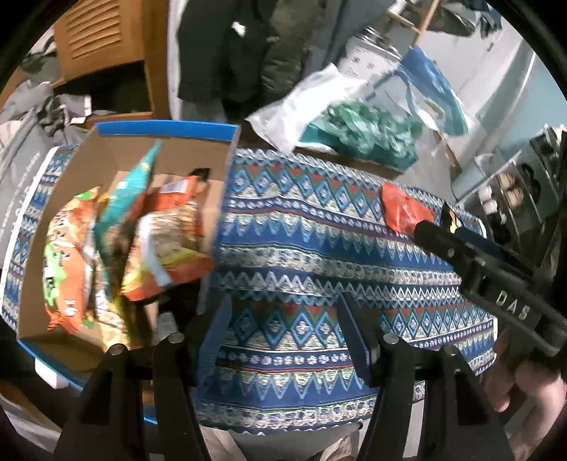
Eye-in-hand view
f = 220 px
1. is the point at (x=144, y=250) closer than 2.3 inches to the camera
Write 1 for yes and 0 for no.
0
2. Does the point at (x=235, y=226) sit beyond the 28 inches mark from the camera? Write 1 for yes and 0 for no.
0
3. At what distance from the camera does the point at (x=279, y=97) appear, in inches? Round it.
17 inches or so.
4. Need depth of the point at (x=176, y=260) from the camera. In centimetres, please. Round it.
It's 14 centimetres away.
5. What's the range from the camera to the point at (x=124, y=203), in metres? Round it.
The depth is 0.15 metres.
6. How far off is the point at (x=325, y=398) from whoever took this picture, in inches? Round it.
The camera is 8 inches from the point at (x=325, y=398).
